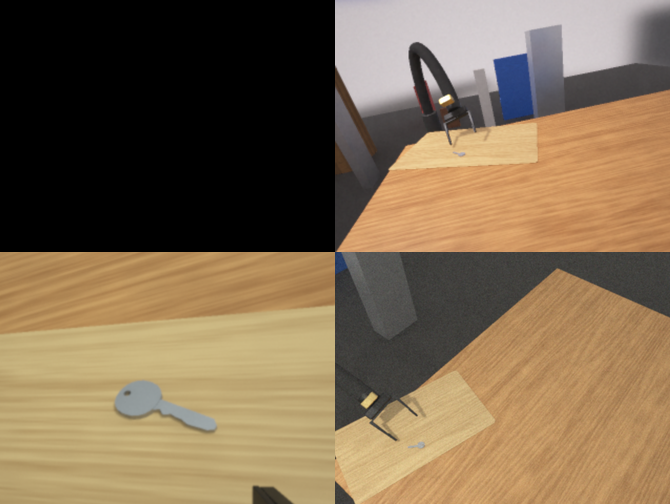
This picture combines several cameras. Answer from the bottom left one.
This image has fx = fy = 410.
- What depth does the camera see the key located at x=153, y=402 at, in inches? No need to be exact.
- 8 inches
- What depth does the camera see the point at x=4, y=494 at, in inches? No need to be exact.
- 7 inches
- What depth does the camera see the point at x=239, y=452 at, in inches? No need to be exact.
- 7 inches
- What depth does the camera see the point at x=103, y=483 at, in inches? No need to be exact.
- 7 inches
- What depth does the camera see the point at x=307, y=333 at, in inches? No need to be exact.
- 9 inches
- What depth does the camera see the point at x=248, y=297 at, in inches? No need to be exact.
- 10 inches
